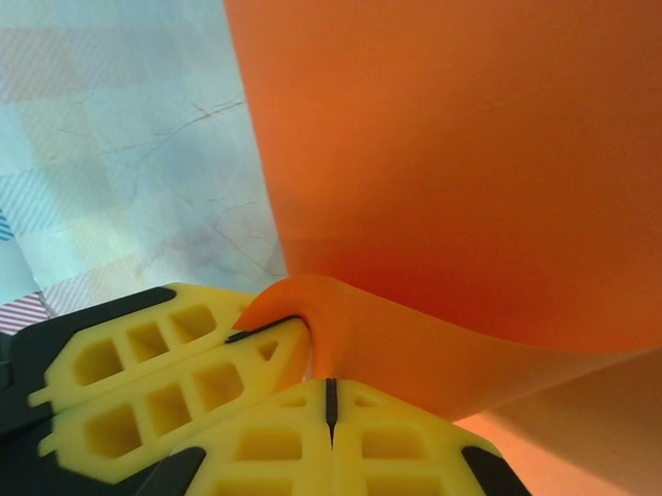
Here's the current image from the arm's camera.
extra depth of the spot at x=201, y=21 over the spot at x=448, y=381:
2.2 cm
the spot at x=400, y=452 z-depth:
7.2 cm
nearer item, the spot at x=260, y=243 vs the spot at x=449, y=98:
the spot at x=449, y=98
